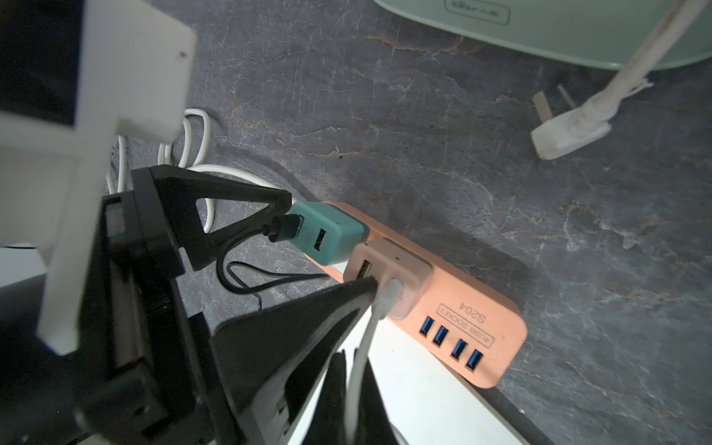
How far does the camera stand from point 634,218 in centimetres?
14.2

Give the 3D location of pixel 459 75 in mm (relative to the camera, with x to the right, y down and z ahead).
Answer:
(81, -101, 184)

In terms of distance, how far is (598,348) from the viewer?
5.85 inches

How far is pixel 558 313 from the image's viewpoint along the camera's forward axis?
157 millimetres

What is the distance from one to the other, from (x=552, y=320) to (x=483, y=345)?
51 millimetres

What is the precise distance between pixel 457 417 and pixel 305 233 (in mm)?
157

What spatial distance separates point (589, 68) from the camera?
15.1 cm

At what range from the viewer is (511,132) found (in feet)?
0.55

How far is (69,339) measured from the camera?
0.07m

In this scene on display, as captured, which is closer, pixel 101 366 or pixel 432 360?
pixel 101 366

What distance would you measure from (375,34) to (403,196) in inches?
5.24

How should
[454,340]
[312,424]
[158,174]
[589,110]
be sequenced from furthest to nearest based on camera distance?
[454,340]
[158,174]
[589,110]
[312,424]

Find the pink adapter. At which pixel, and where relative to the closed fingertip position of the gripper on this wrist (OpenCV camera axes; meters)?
(408, 277), offset (0.029, -0.024, 0.032)

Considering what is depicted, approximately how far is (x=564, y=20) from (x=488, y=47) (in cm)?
6.0

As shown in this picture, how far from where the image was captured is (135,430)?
0.223 ft

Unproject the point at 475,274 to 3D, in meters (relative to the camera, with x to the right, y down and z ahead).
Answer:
(0.090, 0.035, 0.178)

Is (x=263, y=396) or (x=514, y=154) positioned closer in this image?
(x=263, y=396)

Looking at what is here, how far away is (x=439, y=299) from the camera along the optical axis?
6.31 inches

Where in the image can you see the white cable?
[372, 323]
